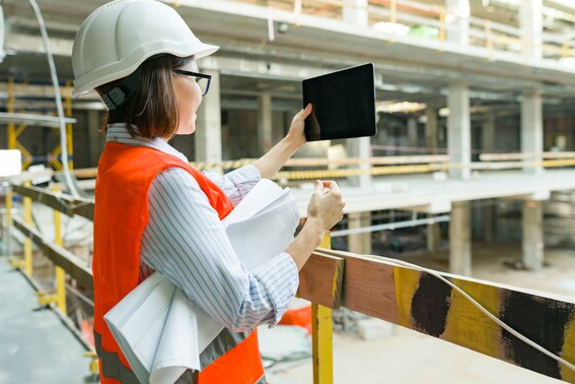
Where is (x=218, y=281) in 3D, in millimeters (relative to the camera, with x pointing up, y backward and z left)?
(-206, -1051, 158)

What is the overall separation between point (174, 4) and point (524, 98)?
1568cm

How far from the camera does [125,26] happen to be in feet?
3.91

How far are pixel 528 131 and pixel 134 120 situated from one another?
20.0 m

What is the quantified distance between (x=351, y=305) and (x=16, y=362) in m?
2.81

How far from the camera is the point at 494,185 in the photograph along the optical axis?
13266 mm

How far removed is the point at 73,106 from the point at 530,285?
15306 millimetres

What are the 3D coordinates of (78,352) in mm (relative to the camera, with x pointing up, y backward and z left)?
(-1144, -3284, 1497)

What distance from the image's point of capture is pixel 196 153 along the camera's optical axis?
10144mm

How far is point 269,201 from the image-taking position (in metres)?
1.20

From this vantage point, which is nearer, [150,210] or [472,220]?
[150,210]

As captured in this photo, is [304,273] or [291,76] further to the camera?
[291,76]

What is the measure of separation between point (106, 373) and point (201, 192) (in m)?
0.61

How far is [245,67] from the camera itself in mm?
10050

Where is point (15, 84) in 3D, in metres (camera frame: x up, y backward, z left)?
(2.44, -10.42, 6.21)

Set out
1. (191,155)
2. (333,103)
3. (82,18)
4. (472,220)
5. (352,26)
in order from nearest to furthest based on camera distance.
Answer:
(333,103)
(82,18)
(352,26)
(191,155)
(472,220)

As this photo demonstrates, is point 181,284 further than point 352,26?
No

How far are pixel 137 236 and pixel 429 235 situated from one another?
63.5ft

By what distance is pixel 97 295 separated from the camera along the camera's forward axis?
1356 millimetres

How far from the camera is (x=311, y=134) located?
1.64 meters

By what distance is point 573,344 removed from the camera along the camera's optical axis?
0.91 metres

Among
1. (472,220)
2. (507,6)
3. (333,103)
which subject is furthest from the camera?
(472,220)

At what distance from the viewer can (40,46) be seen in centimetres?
804
